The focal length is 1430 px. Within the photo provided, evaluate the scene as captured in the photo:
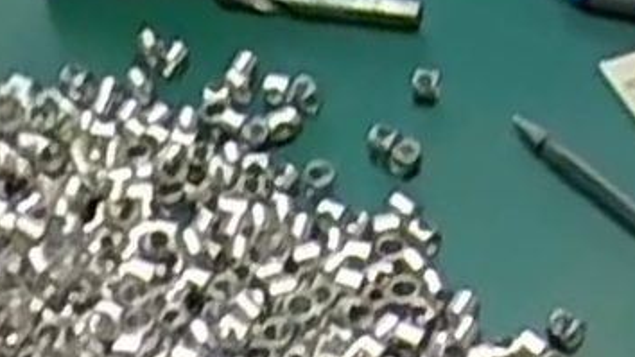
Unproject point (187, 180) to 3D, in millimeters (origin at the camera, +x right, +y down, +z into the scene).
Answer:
(-43, 1, 483)

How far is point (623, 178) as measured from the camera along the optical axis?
47.5 cm

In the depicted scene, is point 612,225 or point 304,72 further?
point 304,72

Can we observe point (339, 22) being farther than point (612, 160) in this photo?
Yes

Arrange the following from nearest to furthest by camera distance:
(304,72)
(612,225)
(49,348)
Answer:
(49,348), (612,225), (304,72)

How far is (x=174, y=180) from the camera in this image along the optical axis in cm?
48.4

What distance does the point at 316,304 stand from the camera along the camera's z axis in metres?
0.44

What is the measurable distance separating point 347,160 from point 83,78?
101 millimetres

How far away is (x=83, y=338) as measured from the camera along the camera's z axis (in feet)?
1.39

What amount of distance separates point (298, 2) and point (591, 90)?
118 millimetres

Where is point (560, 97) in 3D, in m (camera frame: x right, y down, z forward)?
(0.087, -0.029, 0.508)

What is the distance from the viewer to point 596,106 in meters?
0.51

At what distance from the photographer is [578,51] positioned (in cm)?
52.6

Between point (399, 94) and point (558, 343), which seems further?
point (399, 94)

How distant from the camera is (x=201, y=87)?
1.706 ft

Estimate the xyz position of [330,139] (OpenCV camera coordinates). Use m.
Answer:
(0.005, -0.014, 0.512)

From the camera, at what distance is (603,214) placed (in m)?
0.47

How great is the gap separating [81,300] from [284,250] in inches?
2.58

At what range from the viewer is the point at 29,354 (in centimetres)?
42.6

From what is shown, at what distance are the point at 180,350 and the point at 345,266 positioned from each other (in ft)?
0.20

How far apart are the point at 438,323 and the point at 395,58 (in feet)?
0.46

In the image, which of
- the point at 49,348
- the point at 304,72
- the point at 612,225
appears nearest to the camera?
the point at 49,348

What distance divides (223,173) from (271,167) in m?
0.02
